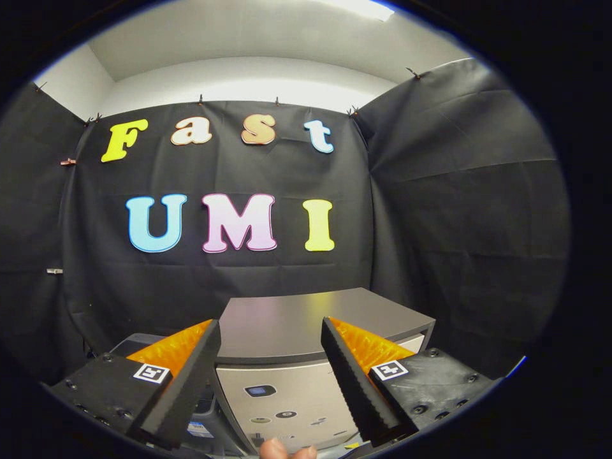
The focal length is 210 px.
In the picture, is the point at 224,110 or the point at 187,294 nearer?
the point at 187,294

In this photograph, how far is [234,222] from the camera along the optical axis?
95.2 centimetres

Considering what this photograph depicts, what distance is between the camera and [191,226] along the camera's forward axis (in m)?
0.87

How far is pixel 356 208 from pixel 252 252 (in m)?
0.62

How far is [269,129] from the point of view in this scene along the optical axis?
3.539 feet

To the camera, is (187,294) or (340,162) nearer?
(187,294)

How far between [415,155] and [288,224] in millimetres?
756

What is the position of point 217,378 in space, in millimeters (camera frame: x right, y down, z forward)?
(-119, 254, 211)

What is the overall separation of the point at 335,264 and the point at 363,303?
632 mm

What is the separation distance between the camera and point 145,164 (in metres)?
0.81

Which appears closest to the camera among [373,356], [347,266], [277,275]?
[373,356]

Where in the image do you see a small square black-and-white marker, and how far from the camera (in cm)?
(152, 373), 4.9 cm

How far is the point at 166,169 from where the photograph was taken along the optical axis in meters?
0.85

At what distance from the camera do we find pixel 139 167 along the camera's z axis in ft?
2.61

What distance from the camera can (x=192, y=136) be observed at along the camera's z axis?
92.3cm

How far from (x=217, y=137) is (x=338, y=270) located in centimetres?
105.9

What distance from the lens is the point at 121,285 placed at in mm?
680

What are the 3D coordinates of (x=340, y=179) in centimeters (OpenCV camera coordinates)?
(20.4, -32.5, 115.4)
